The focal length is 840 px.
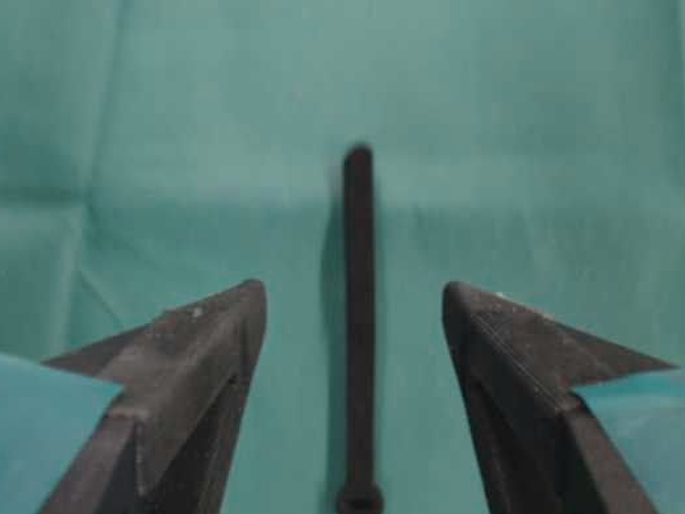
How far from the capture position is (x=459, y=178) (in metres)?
0.334

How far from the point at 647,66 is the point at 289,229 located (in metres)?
0.161

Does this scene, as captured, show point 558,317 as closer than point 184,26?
Yes

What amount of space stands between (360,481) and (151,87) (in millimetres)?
182

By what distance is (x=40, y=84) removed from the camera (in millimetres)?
351

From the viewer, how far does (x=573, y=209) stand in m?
0.328

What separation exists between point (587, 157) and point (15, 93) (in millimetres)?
237

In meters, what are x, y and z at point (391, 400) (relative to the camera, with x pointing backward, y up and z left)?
(-0.310, -0.053, -0.018)

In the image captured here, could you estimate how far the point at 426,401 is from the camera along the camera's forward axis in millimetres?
309

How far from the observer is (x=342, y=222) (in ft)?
1.083

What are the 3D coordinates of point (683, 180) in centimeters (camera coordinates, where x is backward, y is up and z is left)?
(-32.9, 3.0, -13.3)

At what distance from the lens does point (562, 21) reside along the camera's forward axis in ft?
1.158

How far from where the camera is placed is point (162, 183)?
33.7cm

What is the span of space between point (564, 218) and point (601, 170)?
0.084 feet

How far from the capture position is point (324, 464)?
305 mm

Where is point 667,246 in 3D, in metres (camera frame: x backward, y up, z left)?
(-0.322, 0.004, -0.124)

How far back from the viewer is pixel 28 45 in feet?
1.170

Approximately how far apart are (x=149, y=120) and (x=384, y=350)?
136 millimetres

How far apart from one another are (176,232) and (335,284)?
6.7cm
